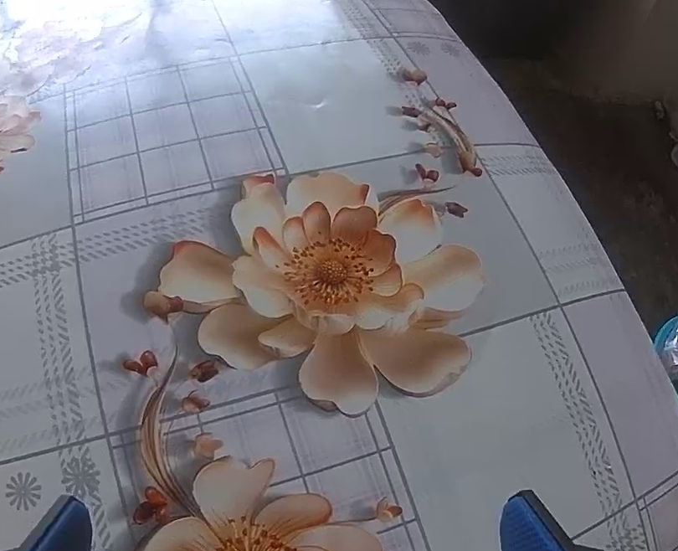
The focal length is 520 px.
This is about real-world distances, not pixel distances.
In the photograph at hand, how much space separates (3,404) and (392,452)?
15.3 cm

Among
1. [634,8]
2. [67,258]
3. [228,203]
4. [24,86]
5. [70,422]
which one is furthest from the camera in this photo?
[634,8]

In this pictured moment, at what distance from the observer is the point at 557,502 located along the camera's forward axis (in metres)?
0.183

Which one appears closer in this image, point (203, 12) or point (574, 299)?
point (574, 299)

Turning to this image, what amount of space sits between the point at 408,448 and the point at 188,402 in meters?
0.085

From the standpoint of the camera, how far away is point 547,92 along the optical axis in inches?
44.12

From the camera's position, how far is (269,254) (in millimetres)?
217

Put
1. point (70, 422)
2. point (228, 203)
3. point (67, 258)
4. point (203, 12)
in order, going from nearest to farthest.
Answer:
point (70, 422) < point (67, 258) < point (228, 203) < point (203, 12)

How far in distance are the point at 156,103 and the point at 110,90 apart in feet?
0.101

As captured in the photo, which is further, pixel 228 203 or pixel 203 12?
pixel 203 12

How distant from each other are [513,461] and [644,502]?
7.5 cm

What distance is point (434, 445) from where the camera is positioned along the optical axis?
0.615 ft

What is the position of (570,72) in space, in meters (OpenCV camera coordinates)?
(0.611, -0.556, 1.201)

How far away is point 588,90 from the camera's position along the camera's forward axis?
117.8cm

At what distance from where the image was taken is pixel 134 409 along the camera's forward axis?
17.5cm

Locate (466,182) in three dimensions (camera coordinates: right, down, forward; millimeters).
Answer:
(65, -49, 256)

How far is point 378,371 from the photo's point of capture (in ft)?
0.653

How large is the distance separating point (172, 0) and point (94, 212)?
187mm

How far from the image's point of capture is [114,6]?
29.8 centimetres

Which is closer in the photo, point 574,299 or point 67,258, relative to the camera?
point 67,258

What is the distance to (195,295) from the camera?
0.202 metres

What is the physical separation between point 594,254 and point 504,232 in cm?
5.7

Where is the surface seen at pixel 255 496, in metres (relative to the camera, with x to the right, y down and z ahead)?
(-0.029, 0.077, 0.168)
